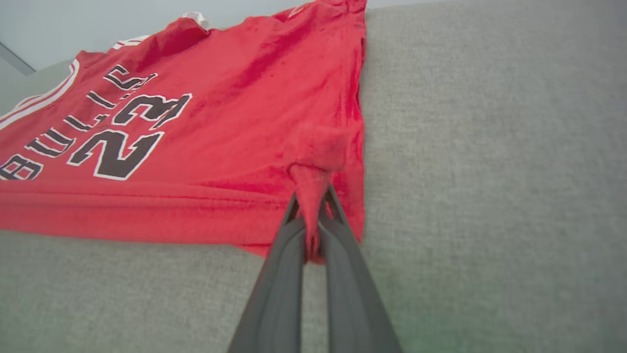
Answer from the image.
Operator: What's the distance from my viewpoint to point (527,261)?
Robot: 10.1 centimeters
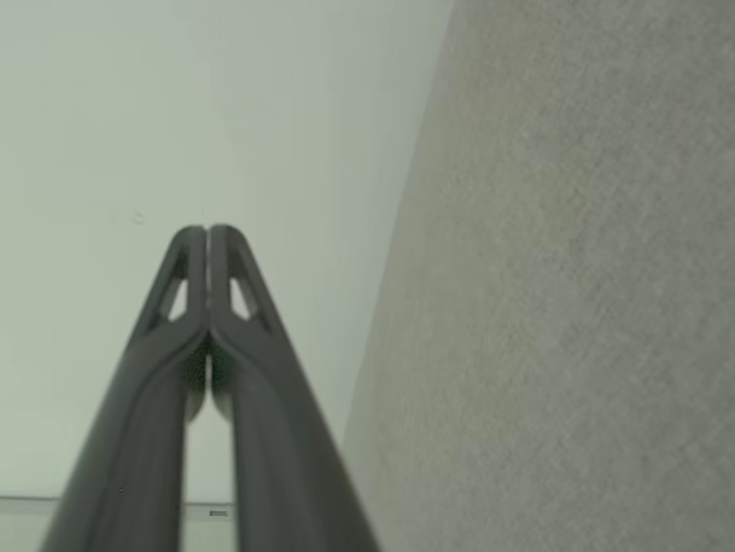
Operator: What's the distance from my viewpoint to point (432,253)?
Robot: 39.0 centimeters
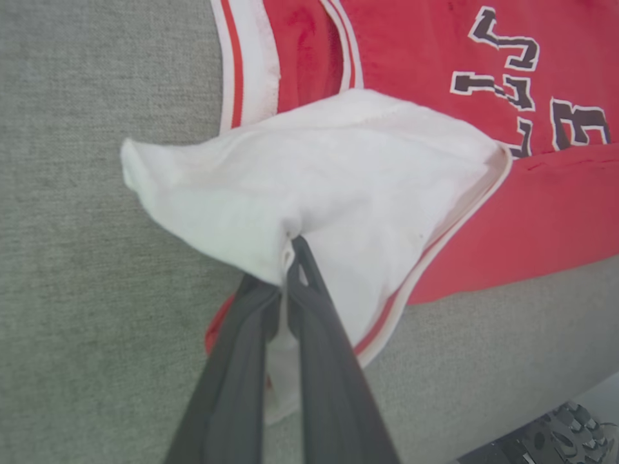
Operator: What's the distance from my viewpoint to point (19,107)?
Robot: 10.7 centimeters
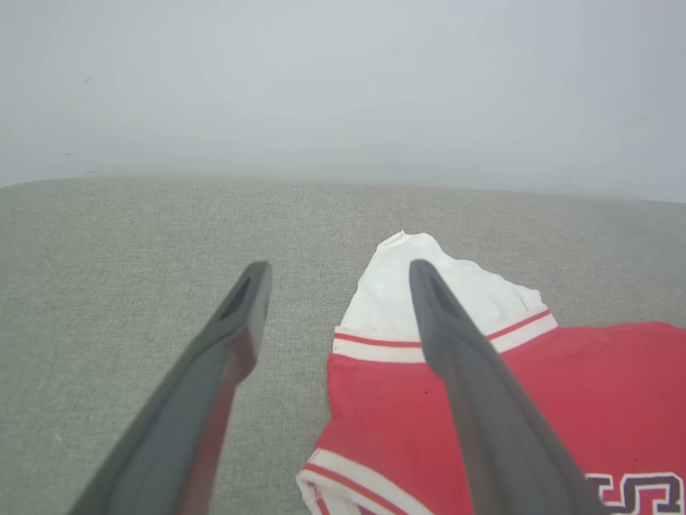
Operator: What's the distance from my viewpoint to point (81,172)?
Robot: 54.2 centimeters
